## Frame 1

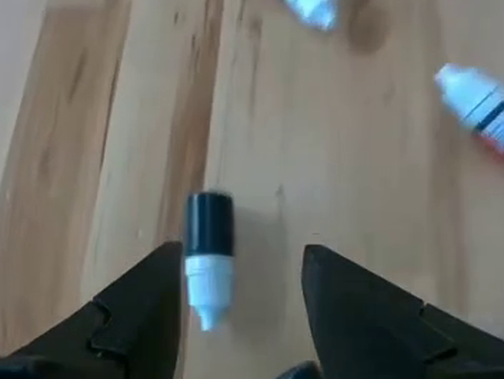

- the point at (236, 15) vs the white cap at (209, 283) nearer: white cap at (209, 283)
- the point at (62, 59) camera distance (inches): 8.3
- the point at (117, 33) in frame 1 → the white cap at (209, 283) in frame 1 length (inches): 5.1
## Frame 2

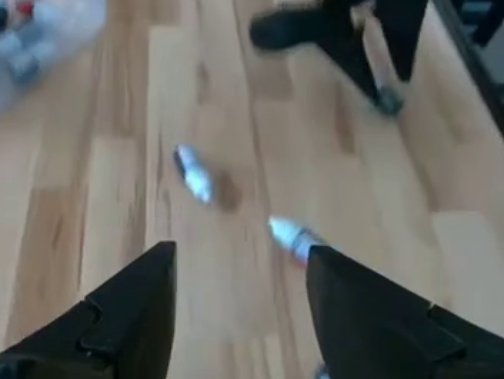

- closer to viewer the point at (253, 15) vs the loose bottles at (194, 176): loose bottles at (194, 176)
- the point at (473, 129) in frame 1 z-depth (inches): 7.5
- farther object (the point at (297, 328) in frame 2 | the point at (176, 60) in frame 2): point at (176, 60) in frame 2
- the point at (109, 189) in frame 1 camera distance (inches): 7.5
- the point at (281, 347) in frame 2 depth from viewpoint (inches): 12.1
